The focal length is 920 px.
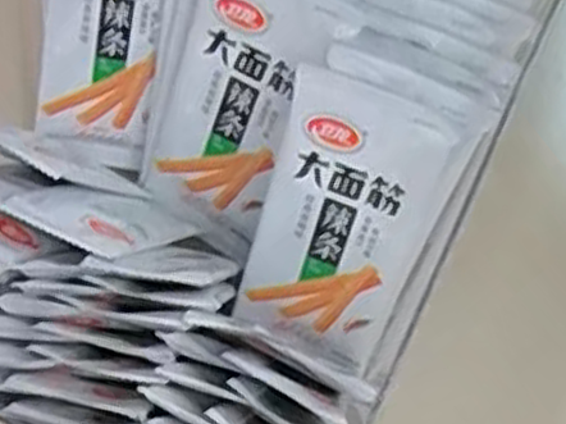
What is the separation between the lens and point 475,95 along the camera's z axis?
1.355ft

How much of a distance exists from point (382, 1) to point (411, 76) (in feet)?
0.16

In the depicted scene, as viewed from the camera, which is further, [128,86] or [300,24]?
[128,86]

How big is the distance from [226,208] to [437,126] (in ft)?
0.44

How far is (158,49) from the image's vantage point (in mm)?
479

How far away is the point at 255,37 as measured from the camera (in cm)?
44.0

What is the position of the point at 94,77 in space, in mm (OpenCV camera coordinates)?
(-99, -70, 484)

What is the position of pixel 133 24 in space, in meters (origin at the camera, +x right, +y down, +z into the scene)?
(-0.076, -0.095, 0.472)

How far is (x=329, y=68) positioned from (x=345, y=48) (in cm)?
1.2

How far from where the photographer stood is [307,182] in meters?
0.43

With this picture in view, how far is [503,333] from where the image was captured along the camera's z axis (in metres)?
0.52

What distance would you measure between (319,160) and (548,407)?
0.21m

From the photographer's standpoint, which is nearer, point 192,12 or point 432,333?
point 192,12

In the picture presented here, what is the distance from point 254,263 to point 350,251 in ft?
0.18

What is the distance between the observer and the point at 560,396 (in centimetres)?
51.7

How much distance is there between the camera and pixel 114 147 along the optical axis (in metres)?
0.52

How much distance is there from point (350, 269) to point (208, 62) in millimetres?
122

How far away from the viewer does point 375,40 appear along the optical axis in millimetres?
416

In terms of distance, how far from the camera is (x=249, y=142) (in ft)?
1.53

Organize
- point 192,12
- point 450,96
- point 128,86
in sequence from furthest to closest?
point 128,86, point 192,12, point 450,96

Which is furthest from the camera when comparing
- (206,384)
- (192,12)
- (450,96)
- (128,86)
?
(128,86)

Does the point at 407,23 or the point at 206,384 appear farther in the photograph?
the point at 407,23

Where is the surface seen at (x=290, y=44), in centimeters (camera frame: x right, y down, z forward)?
(0.3, -7.7, 43.1)
